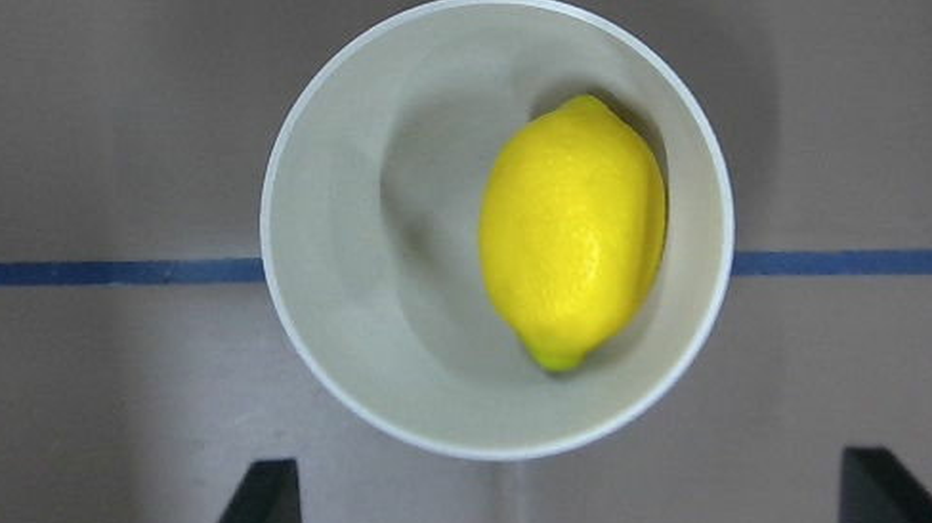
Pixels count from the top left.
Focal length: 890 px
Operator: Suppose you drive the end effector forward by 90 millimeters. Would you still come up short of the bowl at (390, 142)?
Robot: yes
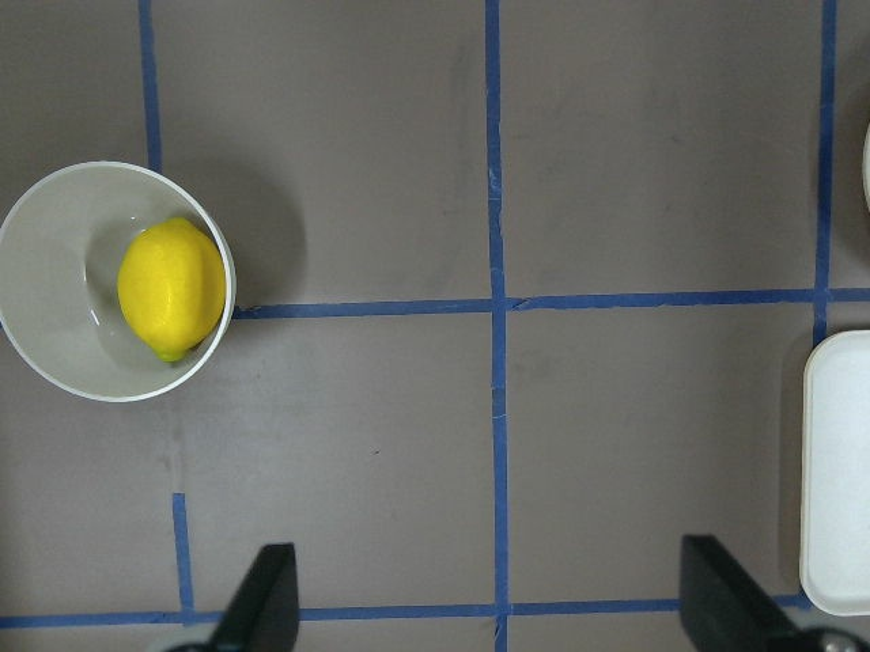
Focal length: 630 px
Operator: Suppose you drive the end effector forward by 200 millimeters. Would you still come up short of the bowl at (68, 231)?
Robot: yes
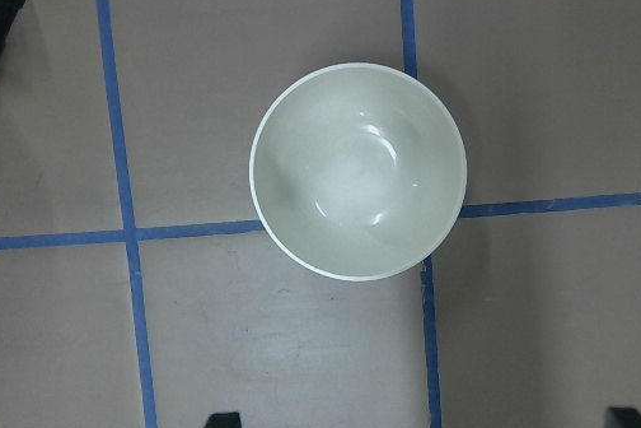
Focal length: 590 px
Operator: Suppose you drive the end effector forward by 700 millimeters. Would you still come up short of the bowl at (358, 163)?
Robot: no
